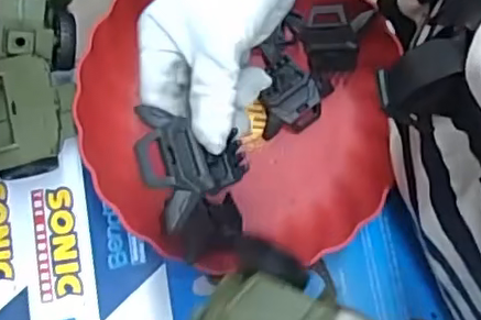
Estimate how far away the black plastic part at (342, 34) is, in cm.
51.3
